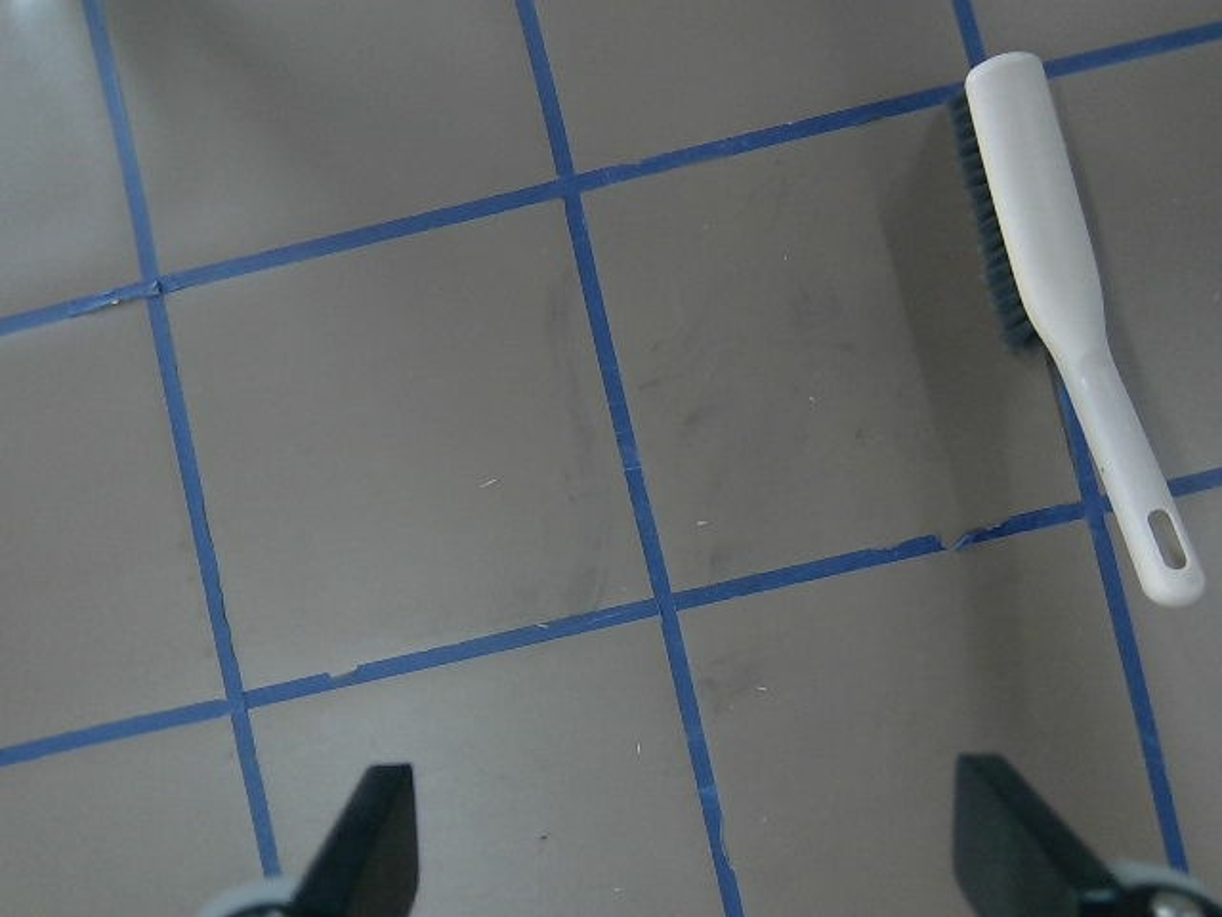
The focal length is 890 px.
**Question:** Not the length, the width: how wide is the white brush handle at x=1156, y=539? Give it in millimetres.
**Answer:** ~24 millimetres

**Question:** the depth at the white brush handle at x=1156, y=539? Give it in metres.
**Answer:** ~0.405 metres

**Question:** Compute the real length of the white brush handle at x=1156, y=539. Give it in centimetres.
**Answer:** ~12.3 centimetres

